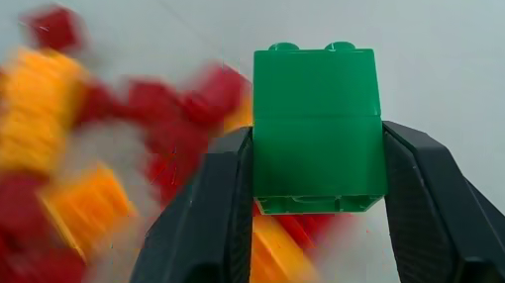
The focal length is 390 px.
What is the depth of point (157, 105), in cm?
25.5
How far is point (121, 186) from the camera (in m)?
0.210
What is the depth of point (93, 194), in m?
0.191
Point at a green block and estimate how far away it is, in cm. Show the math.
Location: (317, 133)
Edges: (318, 51), (320, 212)
Apparent span = sqrt((320 - 318)**2 + (212 - 51)**2) = 161 px
Physical span ~ 4.1 cm
Distance = focal length * physical span / apparent span = 390 * 4.1 / 161 = 9.9 cm
